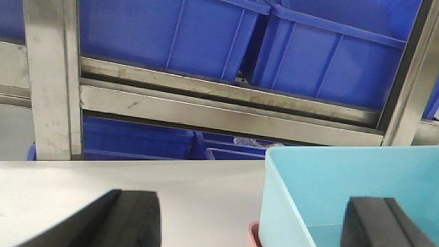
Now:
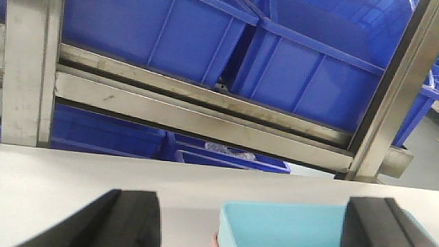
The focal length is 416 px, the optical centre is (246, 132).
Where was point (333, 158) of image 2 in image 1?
[362, 138]
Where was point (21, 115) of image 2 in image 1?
[52, 131]
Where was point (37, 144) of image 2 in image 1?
[71, 157]
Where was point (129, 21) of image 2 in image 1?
[143, 27]
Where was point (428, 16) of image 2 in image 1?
out of view
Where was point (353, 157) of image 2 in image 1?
[383, 135]
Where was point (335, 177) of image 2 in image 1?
hidden
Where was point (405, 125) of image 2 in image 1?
[434, 96]
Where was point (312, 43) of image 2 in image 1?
[327, 24]
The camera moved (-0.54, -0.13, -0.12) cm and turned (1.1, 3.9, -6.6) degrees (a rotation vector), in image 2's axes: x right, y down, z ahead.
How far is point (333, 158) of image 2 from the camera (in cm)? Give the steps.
In image 1: (362, 138)
Lens distortion: small
Corrected for the turn = (362, 138) rotated by (-1.1, -3.9, 6.6) degrees = (330, 157)
Disparity in x = 330 - 333 = -3 px, too small to triangulate
Depth by eye ~ 90.1 cm
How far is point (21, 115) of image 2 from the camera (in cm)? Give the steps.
In image 1: (52, 131)
Lens distortion: small
Corrected for the turn = (52, 131) rotated by (-1.1, -3.9, 6.6) degrees = (17, 114)
Disparity in x = 17 - 21 = -4 px, too small to triangulate
Depth by eye ~ 60.7 cm
